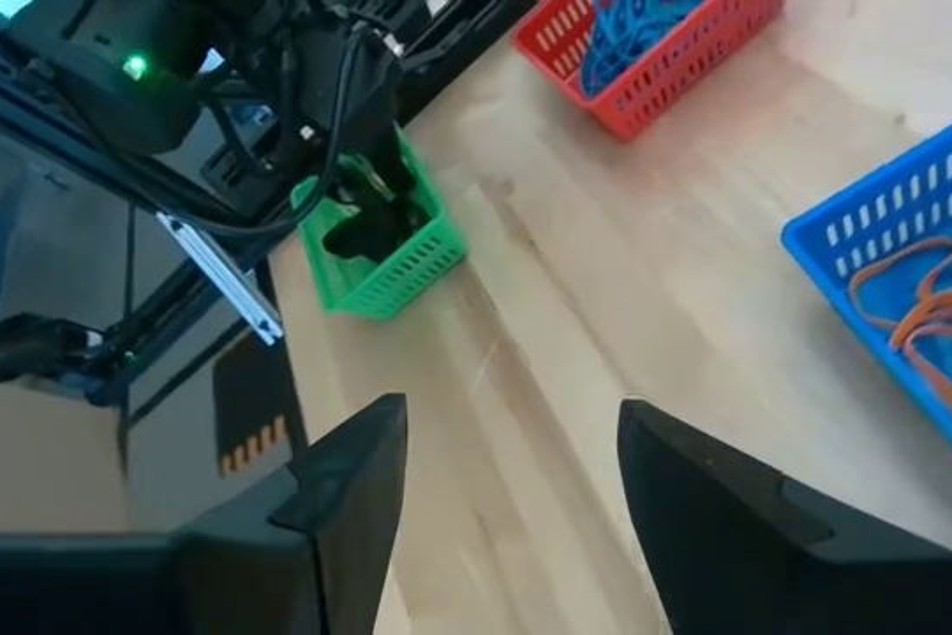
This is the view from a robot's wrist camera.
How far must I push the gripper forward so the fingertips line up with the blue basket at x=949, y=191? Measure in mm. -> 154
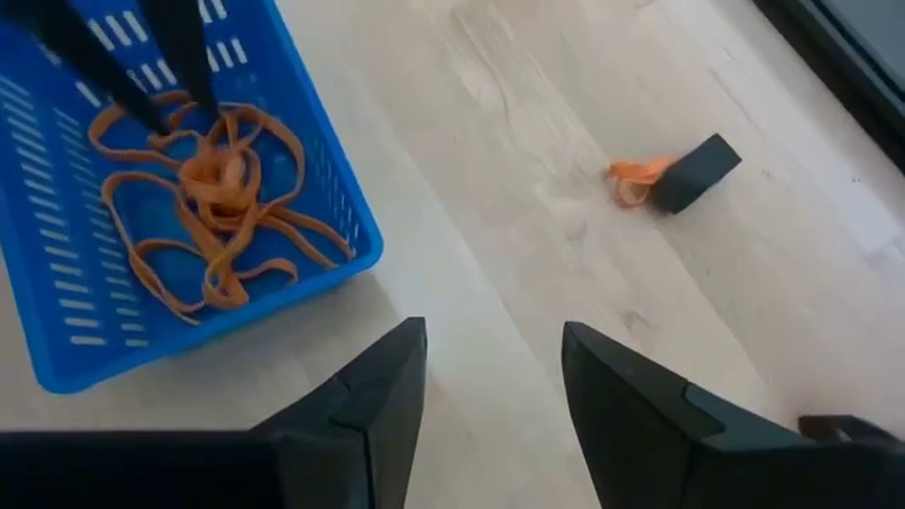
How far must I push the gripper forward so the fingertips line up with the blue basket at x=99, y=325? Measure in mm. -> 53
